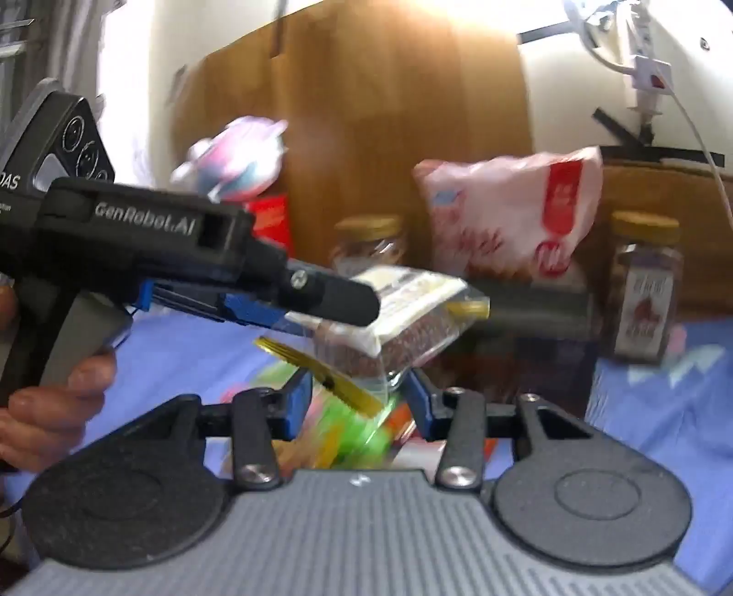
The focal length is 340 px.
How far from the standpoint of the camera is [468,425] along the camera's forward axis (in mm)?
74

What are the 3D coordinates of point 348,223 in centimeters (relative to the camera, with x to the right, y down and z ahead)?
(-1.1, -8.9, 44.0)

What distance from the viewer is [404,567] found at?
36mm

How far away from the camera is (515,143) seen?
37.2 cm

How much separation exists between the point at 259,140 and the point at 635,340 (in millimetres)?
565

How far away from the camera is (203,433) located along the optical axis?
79mm

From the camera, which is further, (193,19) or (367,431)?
(193,19)

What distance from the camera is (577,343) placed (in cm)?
21.1

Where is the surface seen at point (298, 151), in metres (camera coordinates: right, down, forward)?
(-0.098, -0.233, 0.528)

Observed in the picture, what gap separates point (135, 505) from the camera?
0.131ft

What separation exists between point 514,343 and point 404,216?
28.6cm

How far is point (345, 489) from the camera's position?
0.053 metres

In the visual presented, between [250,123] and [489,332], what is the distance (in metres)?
0.462

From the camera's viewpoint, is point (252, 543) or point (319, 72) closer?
point (252, 543)

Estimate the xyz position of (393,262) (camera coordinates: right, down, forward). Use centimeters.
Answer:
(4.6, -3.8, 43.2)

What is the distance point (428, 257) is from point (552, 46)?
353 mm

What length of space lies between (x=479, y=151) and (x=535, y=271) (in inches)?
6.90

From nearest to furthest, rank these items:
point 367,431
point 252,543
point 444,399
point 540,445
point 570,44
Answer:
point 252,543 < point 540,445 < point 444,399 < point 367,431 < point 570,44

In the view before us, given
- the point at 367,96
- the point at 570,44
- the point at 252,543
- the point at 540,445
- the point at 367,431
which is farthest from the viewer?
the point at 367,96

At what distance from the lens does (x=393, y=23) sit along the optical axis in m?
0.371

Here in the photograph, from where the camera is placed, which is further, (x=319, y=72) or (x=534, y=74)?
(x=319, y=72)

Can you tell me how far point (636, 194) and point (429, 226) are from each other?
0.291m

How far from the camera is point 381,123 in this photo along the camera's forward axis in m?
0.443
